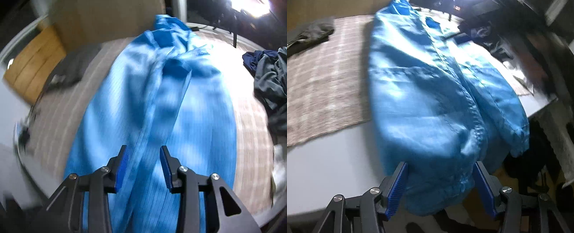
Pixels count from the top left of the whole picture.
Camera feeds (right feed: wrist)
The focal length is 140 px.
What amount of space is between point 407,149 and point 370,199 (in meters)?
0.054

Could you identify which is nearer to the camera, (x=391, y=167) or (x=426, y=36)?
(x=391, y=167)

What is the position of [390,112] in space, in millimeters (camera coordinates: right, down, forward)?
(-38, -5, 125)

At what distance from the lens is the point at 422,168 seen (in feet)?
0.357

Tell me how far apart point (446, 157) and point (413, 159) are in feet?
0.094

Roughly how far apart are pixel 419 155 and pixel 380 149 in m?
0.036

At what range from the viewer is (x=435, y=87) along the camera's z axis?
157 mm

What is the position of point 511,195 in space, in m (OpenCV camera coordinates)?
(0.045, 0.044, 0.056)

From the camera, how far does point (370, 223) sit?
0.142 ft

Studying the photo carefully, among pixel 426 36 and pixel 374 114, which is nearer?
pixel 374 114

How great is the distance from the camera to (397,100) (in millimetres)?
134

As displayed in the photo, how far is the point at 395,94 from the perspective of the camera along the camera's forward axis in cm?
13.8

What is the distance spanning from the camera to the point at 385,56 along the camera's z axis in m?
0.168

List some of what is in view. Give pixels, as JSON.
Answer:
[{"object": "beige checked cloth", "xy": [311, 88]}]

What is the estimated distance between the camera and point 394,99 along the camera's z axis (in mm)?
134

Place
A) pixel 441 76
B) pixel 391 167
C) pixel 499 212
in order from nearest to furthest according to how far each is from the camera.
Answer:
pixel 499 212, pixel 391 167, pixel 441 76

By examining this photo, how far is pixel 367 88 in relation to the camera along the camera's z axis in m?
0.167

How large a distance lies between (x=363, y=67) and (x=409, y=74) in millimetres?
88
